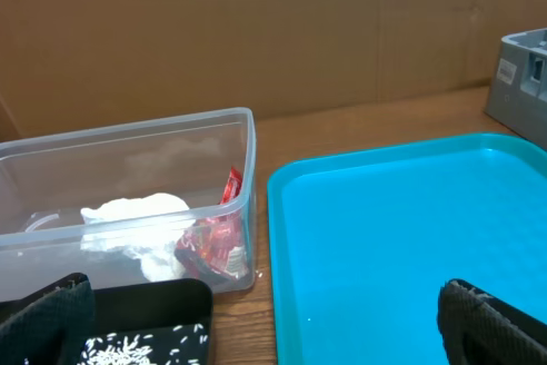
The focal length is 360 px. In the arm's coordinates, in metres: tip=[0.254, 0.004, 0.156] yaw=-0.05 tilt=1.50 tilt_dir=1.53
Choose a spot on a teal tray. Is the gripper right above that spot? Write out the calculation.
Teal tray: pixel (401, 218)
Spot straight below the gripper: below the image
Error right in the image ≈ 0.109 m
Error up in the image ≈ 0.214 m
Image right, in the arm's axes = (cos(yaw), sin(yaw)) = (cos(-0.05), sin(-0.05)) = (0.999, -0.050)
Image up, in the arm's axes = (-sin(yaw), cos(yaw)) = (0.050, 0.999)
Move = error right × image right + error up × image up = 0.109 × (0.999, -0.050) + 0.214 × (0.050, 0.999) = (0.120, 0.208) m
Target = tip + move = (0.254, 0.004) + (0.120, 0.208) = (0.374, 0.212) m
Distance to move = √(0.120² + 0.208²) = 0.240 m
Lined up (within 0.02 m)? 0.240 ≥ 0.02, so no
